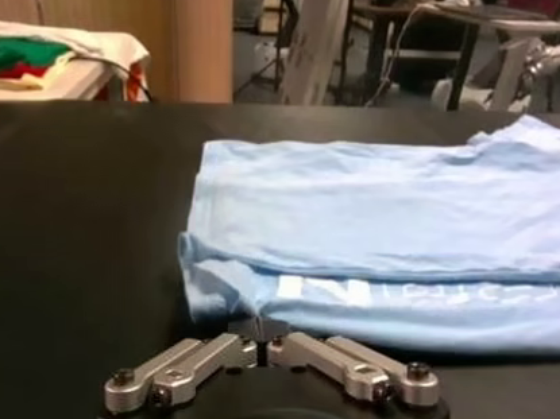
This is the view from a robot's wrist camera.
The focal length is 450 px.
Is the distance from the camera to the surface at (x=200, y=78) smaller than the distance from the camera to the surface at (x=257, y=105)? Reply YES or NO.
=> NO
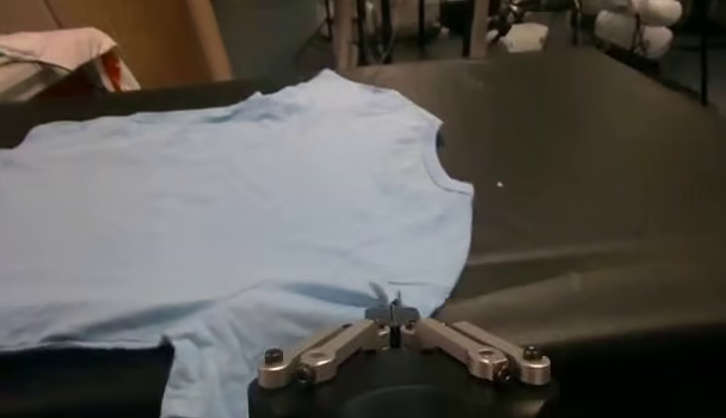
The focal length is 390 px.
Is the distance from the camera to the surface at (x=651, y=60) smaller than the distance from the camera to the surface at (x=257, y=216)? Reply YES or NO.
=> NO
